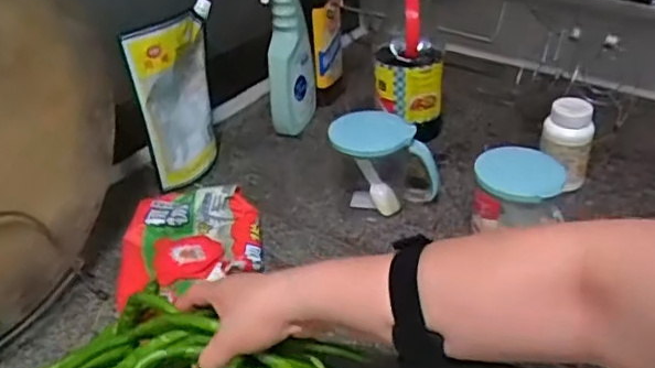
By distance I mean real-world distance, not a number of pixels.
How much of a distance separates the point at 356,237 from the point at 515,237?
39.2cm

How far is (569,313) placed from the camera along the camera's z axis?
1.129 feet

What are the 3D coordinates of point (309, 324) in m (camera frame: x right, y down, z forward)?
(-0.013, 0.101, 0.467)

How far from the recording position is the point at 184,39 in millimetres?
814

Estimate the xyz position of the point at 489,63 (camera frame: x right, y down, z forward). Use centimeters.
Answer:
(29.4, -21.9, 117.6)

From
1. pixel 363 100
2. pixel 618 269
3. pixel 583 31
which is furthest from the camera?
pixel 363 100

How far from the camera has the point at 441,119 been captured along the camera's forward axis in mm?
960

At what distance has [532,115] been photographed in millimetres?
1002

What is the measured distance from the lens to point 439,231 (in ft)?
2.56

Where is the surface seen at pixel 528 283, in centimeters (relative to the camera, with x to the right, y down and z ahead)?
(11.3, 5.6, 35.8)

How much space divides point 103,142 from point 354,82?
0.50 meters

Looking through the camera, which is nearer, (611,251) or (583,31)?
(611,251)

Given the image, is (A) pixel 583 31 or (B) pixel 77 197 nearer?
(B) pixel 77 197

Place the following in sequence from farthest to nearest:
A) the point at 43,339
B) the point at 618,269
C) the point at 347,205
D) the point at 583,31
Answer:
the point at 583,31
the point at 347,205
the point at 43,339
the point at 618,269

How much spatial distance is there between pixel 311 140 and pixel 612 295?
0.67 m

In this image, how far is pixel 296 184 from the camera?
35.14 inches

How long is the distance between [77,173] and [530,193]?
45.4 centimetres

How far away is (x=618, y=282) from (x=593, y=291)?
1.3cm

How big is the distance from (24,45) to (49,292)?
0.25 m

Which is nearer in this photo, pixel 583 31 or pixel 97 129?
pixel 97 129

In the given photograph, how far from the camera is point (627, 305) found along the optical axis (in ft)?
1.07

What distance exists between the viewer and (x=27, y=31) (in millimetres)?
608

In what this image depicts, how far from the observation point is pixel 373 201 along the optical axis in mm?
802
